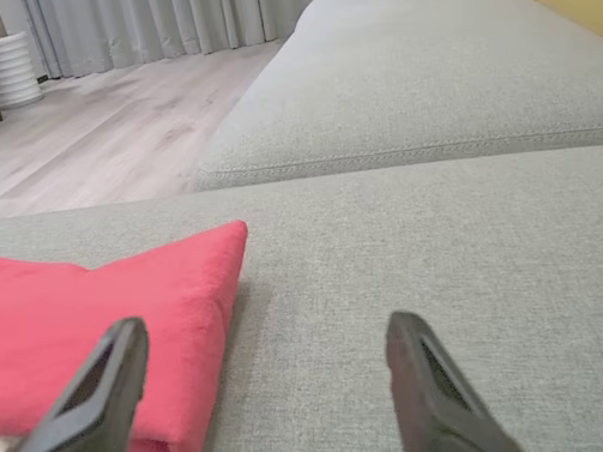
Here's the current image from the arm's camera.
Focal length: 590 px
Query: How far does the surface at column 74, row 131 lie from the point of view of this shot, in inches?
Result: 97.2 in.
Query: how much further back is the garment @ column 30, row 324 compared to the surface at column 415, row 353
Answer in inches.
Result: Roughly 5.9 in farther from the camera.
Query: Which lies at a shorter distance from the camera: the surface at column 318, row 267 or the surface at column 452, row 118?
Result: The surface at column 318, row 267 is nearer the lens.
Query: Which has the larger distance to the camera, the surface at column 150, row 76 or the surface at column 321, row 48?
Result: The surface at column 150, row 76 sits farther back.
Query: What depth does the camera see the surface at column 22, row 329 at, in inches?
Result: Roughly 9.6 in.
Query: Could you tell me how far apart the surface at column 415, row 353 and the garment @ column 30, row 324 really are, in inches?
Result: About 8.0 in.
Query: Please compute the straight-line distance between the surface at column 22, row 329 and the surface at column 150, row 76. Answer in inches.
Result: Close to 129.8 in.
